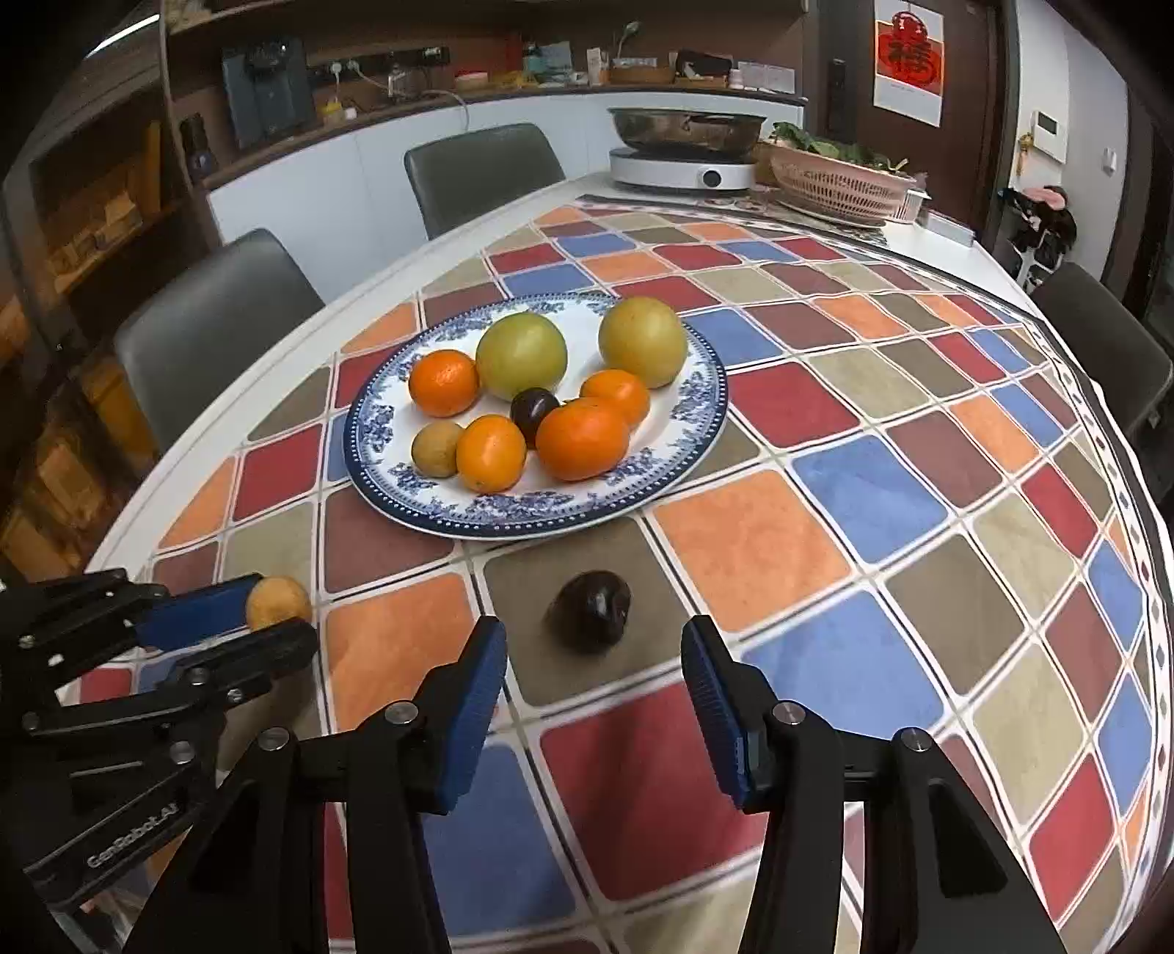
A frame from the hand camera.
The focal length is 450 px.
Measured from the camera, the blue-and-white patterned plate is 21.9 cm away.
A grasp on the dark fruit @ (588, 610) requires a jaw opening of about 2.5 cm.
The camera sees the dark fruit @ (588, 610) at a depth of 14.7 cm.
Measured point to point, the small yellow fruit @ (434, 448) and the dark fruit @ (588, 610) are 10.9 cm apart.
